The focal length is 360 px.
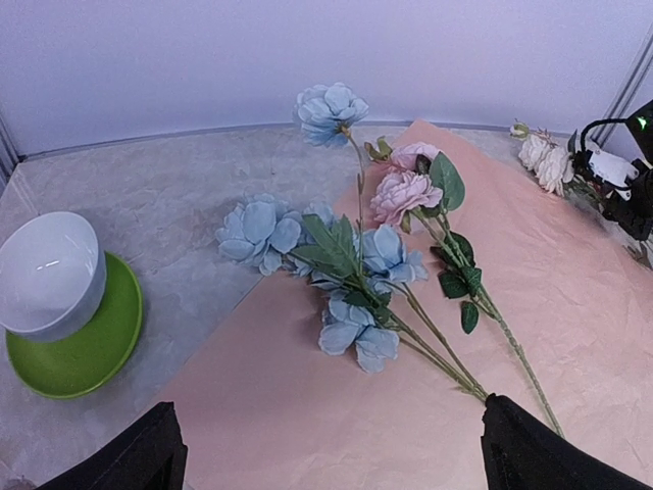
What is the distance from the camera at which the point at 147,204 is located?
369mm

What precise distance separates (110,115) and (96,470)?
49.9 cm

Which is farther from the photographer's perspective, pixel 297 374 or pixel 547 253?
pixel 547 253

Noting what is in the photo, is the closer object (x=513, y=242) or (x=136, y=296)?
(x=136, y=296)

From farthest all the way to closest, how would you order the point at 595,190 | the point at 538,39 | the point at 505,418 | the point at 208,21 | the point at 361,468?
the point at 538,39 → the point at 595,190 → the point at 208,21 → the point at 361,468 → the point at 505,418

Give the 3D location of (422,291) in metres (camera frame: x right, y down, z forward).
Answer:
(0.093, 0.045, 0.343)

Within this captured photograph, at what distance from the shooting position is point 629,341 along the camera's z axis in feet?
1.074

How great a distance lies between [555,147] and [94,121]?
685mm

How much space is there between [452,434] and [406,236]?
0.685 feet

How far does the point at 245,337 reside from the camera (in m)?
0.293

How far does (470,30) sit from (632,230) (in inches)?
14.32

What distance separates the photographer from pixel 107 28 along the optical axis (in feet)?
1.057

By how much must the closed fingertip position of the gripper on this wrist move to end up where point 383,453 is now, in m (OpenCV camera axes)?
(0.042, 0.110, 0.151)

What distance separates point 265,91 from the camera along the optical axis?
18.19 inches

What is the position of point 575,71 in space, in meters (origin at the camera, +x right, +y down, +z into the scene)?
(0.479, -0.335, 0.523)

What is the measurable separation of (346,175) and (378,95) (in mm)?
168

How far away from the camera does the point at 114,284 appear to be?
0.963 feet

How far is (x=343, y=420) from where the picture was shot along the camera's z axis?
25.9 centimetres

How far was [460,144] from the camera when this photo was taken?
51.5cm

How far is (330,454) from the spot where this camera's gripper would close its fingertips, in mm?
181

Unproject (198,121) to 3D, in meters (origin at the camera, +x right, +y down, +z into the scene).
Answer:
(-0.185, -0.177, 0.475)

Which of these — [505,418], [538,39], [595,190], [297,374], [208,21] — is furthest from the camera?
[538,39]

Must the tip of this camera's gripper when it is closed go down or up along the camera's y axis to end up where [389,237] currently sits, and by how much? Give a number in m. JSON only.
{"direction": "up", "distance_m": 0.058}

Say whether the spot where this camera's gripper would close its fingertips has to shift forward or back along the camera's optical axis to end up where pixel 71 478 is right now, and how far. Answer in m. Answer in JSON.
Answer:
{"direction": "back", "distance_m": 0.043}

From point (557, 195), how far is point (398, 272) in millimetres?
354

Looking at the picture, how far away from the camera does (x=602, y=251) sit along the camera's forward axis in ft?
1.371

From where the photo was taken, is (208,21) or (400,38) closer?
(208,21)
